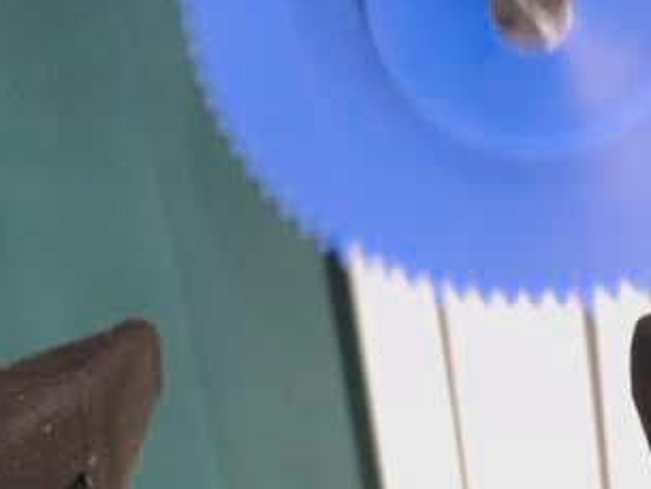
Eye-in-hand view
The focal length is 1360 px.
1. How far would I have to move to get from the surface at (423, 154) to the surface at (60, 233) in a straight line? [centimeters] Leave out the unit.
10
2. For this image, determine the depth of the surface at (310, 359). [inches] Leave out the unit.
12
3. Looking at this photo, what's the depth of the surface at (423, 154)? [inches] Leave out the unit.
9
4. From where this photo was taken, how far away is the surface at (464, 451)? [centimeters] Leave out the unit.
29
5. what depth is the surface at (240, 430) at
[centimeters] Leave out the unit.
31
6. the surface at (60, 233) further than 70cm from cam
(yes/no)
No
